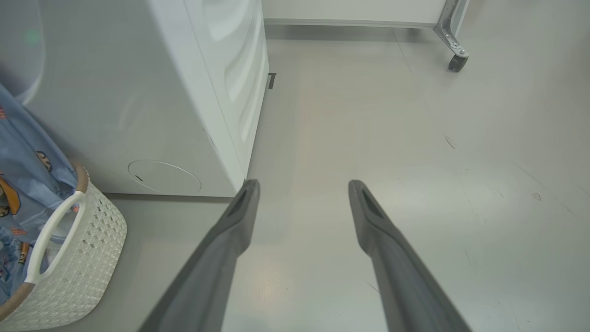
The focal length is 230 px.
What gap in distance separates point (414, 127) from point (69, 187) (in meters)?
0.67

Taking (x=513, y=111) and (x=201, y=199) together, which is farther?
(x=513, y=111)

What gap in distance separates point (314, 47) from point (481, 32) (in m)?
0.73

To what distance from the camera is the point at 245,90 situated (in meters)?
0.41

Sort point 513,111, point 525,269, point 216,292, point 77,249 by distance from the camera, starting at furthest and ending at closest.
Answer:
point 513,111 → point 525,269 → point 77,249 → point 216,292

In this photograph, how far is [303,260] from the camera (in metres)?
0.36

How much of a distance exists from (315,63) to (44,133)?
2.195 feet

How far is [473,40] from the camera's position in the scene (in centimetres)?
84.6

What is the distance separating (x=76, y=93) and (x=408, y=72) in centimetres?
79.1

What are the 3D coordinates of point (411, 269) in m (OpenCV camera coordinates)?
(0.033, 0.029, 0.061)

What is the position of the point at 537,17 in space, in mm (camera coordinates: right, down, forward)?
(1240, -745, 1041)

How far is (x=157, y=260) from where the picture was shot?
36.3 cm

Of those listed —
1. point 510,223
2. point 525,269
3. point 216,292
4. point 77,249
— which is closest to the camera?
point 216,292

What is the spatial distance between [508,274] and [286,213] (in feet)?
1.23

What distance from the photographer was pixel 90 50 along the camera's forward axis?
18.8cm

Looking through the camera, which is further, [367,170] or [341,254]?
[367,170]

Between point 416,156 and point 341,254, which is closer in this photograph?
point 341,254

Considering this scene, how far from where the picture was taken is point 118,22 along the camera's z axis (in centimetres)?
17.1

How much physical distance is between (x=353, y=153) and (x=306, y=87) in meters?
0.27

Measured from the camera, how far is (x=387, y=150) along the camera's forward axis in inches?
19.97

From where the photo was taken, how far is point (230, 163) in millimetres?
348

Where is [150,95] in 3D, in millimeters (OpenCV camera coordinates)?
(-146, -70, 228)

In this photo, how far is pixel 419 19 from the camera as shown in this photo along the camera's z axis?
0.76 meters
